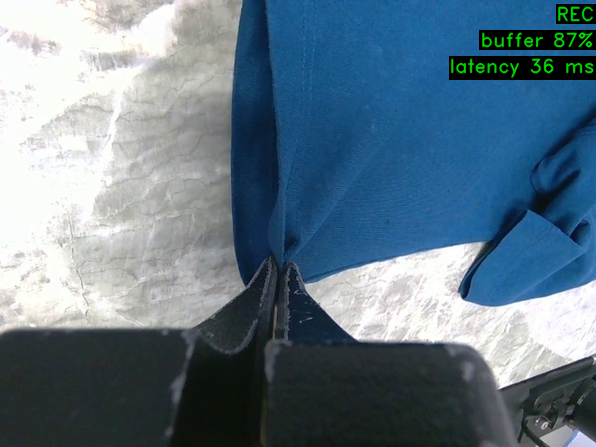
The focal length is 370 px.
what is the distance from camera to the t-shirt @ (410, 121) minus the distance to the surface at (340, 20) The front-to-back separation from the surface at (340, 20) back to the t-shirt @ (410, 121) is 3.7 centimeters.
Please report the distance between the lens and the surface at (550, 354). Relative to the camera, the surface at (550, 354) sits at a depth of 37.5 centimeters.
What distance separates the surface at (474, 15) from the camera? The estimated depth of the surface at (474, 15) from the camera is 19.5 centimeters.
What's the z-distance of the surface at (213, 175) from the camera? From the viewpoint of this photo, the surface at (213, 175) is 16.6 centimeters away.
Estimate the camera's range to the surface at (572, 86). The surface at (572, 86) has a depth from the camera of 24.6 centimeters.
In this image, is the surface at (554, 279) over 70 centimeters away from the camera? no
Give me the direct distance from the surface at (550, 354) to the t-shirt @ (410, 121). The distance from the surface at (550, 354) to the t-shirt @ (410, 121) is 32.8 centimeters.
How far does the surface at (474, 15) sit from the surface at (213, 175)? The distance separating the surface at (213, 175) and the surface at (474, 15) is roughly 16.4 centimeters.
